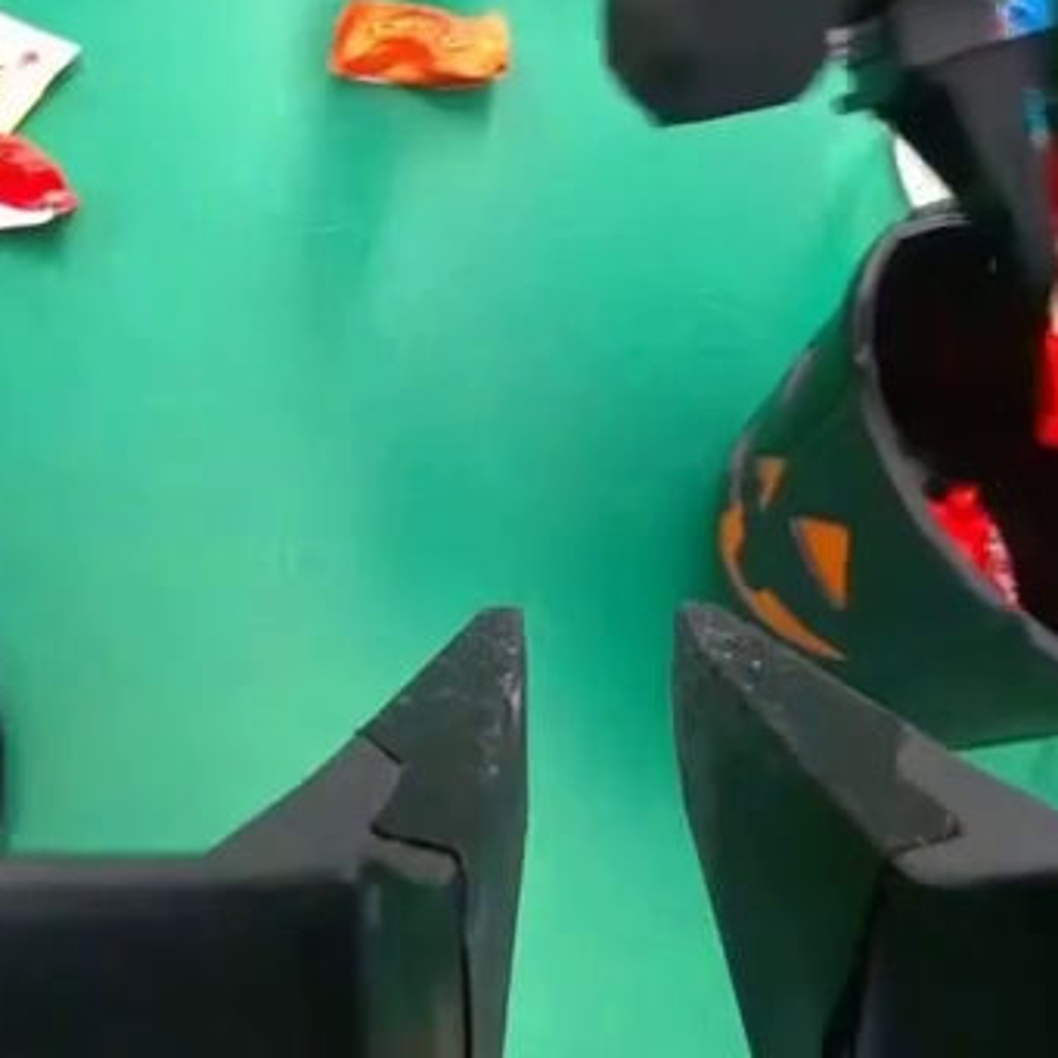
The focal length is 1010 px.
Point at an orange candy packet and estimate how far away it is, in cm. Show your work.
Pixel: (407, 44)
Opposite edges: (336, 37), (505, 54)
Apparent size = √((505 − 336)² + (54 − 37)²) = 170 px
Actual size ≈ 7.9 cm
Depth = focal length × actual size / apparent size = 1010 × 7.9 / 170 = 46.9 cm
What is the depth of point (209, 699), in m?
0.328
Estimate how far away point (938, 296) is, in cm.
36.2
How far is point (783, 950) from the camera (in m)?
0.077
